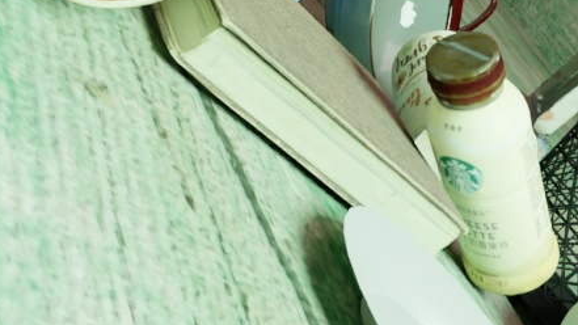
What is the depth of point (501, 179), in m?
0.642
